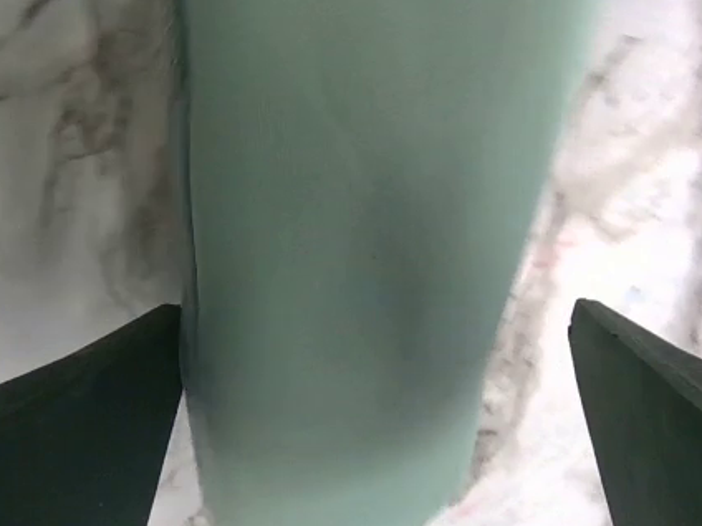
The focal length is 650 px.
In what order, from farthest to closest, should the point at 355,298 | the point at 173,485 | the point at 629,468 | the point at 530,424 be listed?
the point at 530,424, the point at 173,485, the point at 355,298, the point at 629,468

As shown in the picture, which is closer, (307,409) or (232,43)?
(232,43)

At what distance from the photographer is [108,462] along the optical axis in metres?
0.11

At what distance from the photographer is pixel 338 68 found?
0.12 meters

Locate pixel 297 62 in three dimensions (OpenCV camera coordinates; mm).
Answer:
(-10, -36, 117)

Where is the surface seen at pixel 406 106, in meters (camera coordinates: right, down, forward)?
(0.011, -0.030, 0.125)

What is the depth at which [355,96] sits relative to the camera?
0.395 ft

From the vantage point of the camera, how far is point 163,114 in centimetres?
14.9

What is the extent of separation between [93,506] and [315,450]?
0.05 m

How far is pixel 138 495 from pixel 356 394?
4.7 cm

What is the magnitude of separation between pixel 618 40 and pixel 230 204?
12.3cm

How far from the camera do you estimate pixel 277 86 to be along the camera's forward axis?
0.387 ft

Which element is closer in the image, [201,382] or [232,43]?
[232,43]

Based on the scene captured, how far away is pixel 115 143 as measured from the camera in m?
0.15

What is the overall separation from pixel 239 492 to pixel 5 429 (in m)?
0.07

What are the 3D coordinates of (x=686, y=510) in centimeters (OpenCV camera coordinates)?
(4.7, 3.4, 8.8)

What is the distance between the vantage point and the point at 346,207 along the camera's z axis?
12.7cm

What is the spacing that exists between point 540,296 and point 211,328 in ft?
0.41

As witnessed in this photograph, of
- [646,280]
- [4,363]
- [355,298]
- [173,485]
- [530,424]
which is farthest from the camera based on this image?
[530,424]

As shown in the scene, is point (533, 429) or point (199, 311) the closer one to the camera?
point (199, 311)

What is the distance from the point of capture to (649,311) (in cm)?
24.2

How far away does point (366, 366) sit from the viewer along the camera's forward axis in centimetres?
14.2

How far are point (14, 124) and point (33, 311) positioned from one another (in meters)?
0.05
